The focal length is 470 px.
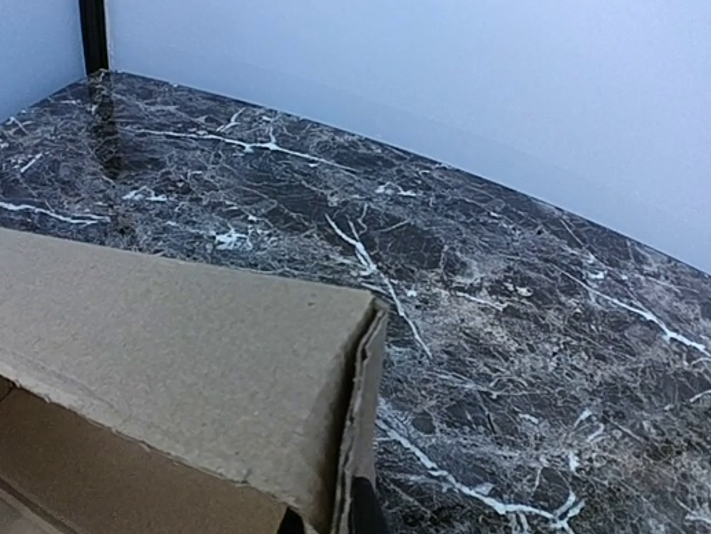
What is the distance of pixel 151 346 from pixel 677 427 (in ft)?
1.361

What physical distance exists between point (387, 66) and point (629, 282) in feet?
1.211

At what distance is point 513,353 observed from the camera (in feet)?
1.160

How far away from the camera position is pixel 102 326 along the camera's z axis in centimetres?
6.9

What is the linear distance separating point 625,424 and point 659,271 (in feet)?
0.797

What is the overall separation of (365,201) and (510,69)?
0.749ft

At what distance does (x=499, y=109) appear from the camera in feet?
1.677

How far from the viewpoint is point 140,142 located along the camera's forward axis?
0.480m

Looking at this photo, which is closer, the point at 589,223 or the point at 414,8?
the point at 414,8

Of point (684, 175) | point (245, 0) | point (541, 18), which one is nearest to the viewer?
point (541, 18)

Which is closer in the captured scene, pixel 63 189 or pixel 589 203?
pixel 63 189

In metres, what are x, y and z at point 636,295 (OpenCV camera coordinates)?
(0.294, 0.030, 0.435)

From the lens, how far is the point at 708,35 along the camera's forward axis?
0.366 m

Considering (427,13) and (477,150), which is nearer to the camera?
(427,13)

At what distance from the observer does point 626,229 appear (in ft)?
1.738

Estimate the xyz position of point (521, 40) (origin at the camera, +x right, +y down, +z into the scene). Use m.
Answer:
(0.185, -0.246, 0.455)

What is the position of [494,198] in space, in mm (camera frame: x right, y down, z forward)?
(156, -76, 511)

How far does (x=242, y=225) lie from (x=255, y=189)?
0.189ft

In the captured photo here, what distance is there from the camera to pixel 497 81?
0.493 m

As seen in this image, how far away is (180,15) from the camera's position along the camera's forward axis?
1.862 feet

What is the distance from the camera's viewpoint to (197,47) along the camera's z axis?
0.589 m

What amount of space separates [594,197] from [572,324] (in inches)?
8.57

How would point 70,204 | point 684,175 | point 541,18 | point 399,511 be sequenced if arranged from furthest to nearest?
point 684,175
point 541,18
point 70,204
point 399,511
